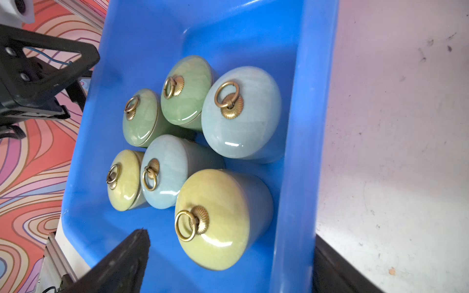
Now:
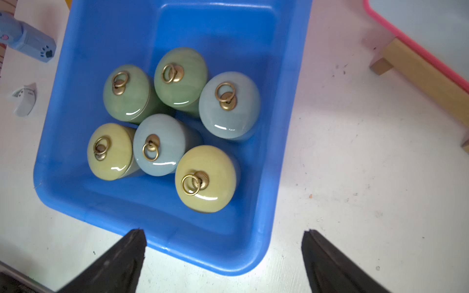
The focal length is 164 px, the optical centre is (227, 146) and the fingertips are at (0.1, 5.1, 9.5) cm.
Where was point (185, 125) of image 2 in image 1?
[197, 147]
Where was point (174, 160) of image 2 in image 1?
[175, 190]
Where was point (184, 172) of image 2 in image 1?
[182, 206]
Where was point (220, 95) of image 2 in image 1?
[222, 99]
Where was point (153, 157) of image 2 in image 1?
[152, 186]
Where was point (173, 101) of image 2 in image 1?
[176, 118]
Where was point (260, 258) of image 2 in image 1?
out of view
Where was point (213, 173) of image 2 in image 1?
[214, 209]
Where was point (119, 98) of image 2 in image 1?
[130, 123]
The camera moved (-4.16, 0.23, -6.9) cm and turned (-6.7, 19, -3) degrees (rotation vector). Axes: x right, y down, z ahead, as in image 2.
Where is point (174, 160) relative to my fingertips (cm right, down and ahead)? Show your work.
Match in image 1: (175, 190)
Lens distortion: small
Corrected for the turn = (175, 190) rotated by (6.7, -19, 3) degrees = (105, 171)
Shift in x = 105 − 174 = -69 px
Pixels from centre = 105 − 227 = -122 px
Depth = (focal length × move right − pixels from centre × move ahead) / shift = (164 × (-4.16) − (-122) × (-6.9)) / (-69) = (-682.24 − 841.8) / (-69) = -1524.04 / (-69) = 22.1 cm
Right of the camera = (x − centre x) × depth / focal length = (174 − 227) × 22.1 / 164 = -7.1 cm
Down from the camera = (y − centre y) × depth / focal length = (160 − 146) × 22.1 / 164 = 1.9 cm
Offset = (right, down, depth) − fingertips = (-7.1, 1.9, 22.1) − (0.1, 5.1, 9.5) = (-7.2, -3.2, 12.6) cm
Between the fingers? no
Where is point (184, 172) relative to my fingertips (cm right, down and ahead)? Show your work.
Match in image 1: (182, 206)
Lens distortion: small
Corrected for the turn = (182, 206) rotated by (6.7, -19, 3) degrees = (115, 189)
Shift in x = 115 − 184 = -69 px
Pixels from centre = 115 − 227 = -112 px
Depth = (focal length × move right − pixels from centre × move ahead) / shift = (164 × (-4.16) − (-112) × (-6.9)) / (-69) = (-682.24 − 772.8) / (-69) = -1455.04 / (-69) = 21.1 cm
Right of the camera ≈ -5.5 cm
Down from the camera ≈ 3.1 cm
Offset = (right, down, depth) − fingertips = (-5.5, 3.1, 21.1) − (0.1, 5.1, 9.5) = (-5.6, -2.0, 11.6) cm
Between the fingers? no
